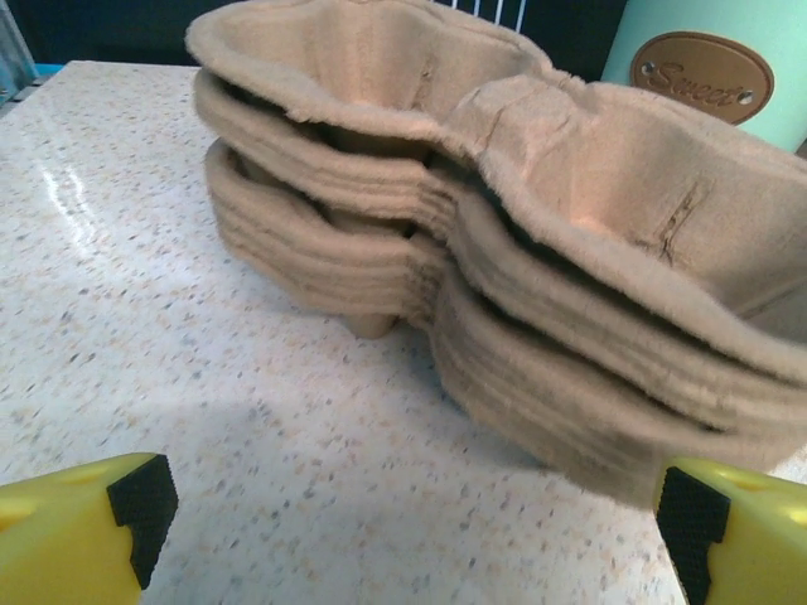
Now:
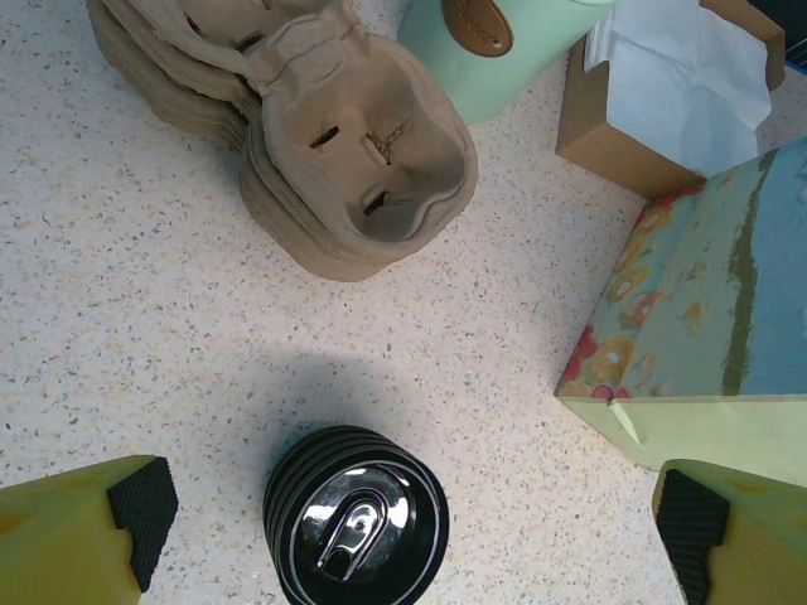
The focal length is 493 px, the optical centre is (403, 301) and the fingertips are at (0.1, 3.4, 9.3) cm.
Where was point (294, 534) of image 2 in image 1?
out of view
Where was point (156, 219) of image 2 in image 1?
[309, 475]
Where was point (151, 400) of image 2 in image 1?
out of view
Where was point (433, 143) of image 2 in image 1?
[757, 205]
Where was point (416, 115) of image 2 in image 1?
[712, 168]
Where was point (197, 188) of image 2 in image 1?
[365, 413]
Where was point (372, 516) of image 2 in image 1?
out of view
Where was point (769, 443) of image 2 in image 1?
out of view
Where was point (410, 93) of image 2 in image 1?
[687, 142]
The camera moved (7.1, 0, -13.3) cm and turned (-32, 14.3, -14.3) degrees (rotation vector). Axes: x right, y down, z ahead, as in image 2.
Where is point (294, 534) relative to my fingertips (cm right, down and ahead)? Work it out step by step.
In image 1: out of view, so can't triangulate
Estimated depth: about 23.2 cm
Right of the camera: about -5.2 cm
Down from the camera: about 11.1 cm
From the fingertips = (right, down, depth) - fingertips = (-5.2, 11.1, 23.2) - (0.1, 3.4, 9.3) = (-5.3, 7.7, 13.9) cm
Between the fingers? no
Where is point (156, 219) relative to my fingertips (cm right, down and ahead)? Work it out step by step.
In image 1: (309, 475)
Lens distortion: small
With the camera's turn undone = (309, 475) rotated by (32, -14.3, 14.3) degrees = (166, 148)
Disparity in y = 148 - 219 = -71 px
Pixels from centre = 148 - 301 = -153 px
Depth = (focal length * move down - pixels from centre * move ahead) / disparity = (493 * 0 - (-153) * (-13.3)) / (-71) = (0 - 2034.9) / (-71) = -2034.9 / (-71) = 28.7 cm
Right of the camera = (x - centre x) * depth / focal length = (156 - 403) * 28.7 / 493 = -14.4 cm
Down from the camera = (y - centre y) * depth / focal length = (219 - 301) * 28.7 / 493 = -4.8 cm
From the fingertips = (right, down, depth) - fingertips = (-14.4, -4.8, 28.7) - (0.1, 3.4, 9.3) = (-14.5, -8.2, 19.4) cm
Between the fingers? no
